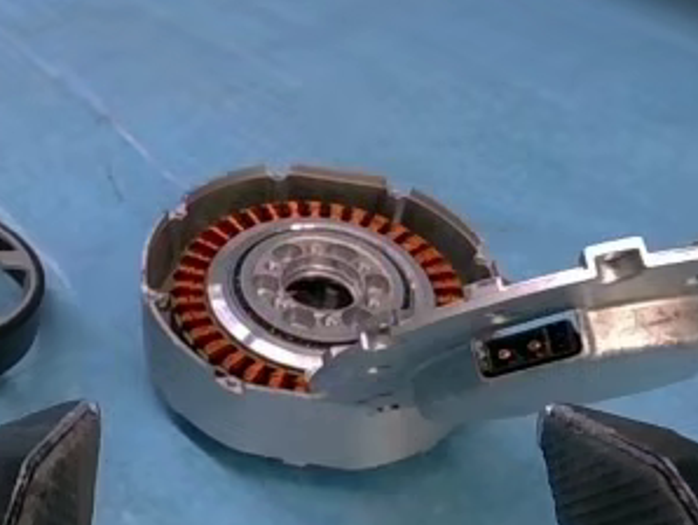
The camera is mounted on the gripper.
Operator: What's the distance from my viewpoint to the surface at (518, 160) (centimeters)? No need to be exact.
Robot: The surface at (518, 160) sits about 35cm away.
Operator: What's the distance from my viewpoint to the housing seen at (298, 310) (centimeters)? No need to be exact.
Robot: The housing seen at (298, 310) sits about 24cm away.
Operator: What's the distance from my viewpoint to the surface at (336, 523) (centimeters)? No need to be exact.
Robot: The surface at (336, 523) sits about 22cm away.
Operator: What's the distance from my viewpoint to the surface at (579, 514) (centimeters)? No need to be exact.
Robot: The surface at (579, 514) sits about 10cm away.
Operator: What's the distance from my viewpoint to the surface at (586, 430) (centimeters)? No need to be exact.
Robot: The surface at (586, 430) sits about 10cm away.
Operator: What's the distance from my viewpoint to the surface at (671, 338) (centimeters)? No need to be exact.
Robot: The surface at (671, 338) sits about 15cm away.
